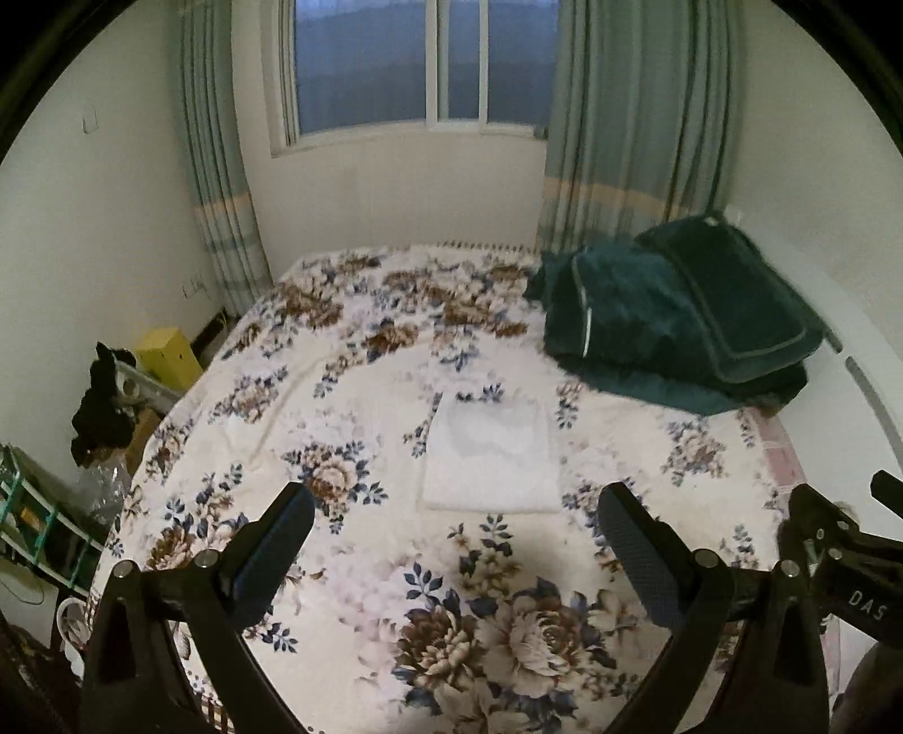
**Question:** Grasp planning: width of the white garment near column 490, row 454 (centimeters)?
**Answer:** 21.0

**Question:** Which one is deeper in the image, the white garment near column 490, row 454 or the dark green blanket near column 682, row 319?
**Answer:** dark green blanket

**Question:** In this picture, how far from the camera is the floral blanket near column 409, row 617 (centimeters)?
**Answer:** 38.1

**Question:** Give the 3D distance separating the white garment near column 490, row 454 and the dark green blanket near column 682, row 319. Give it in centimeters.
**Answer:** 50.7

